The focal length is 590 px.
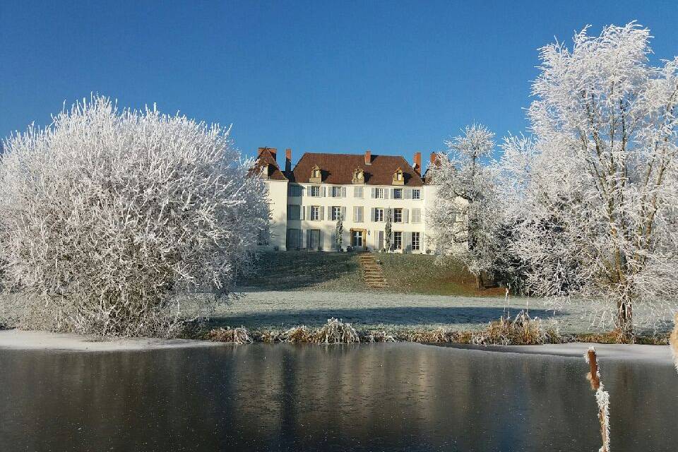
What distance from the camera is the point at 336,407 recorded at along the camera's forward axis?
9.15 m

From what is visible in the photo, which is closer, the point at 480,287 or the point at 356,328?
the point at 356,328

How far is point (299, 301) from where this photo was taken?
31.5 meters

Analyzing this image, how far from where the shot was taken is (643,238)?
16703 millimetres

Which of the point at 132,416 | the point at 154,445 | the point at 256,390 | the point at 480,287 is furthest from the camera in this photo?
the point at 480,287

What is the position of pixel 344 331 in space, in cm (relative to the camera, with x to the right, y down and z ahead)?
(15, 301, 1691)

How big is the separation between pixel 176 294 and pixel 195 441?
926 centimetres

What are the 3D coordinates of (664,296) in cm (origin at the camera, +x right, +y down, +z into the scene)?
(922, 199, 1678)

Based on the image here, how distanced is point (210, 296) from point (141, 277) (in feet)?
13.1

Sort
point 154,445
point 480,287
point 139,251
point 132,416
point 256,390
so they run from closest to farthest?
point 154,445
point 132,416
point 256,390
point 139,251
point 480,287

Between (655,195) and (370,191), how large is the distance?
1828 inches

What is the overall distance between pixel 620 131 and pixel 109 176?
14.4 m

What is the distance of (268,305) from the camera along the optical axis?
92.9ft

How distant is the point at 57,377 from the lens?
1109cm

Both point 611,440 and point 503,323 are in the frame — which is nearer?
point 611,440

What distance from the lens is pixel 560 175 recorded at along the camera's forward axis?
16969 mm

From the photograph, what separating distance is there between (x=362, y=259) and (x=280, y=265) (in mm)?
7092

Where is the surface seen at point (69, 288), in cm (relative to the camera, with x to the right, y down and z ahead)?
(-703, 163, 1549)

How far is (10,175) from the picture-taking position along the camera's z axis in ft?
52.0

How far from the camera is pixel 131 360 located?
13008mm

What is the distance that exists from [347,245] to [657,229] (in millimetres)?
45377

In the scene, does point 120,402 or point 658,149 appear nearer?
point 120,402

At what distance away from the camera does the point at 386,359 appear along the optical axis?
45.9ft
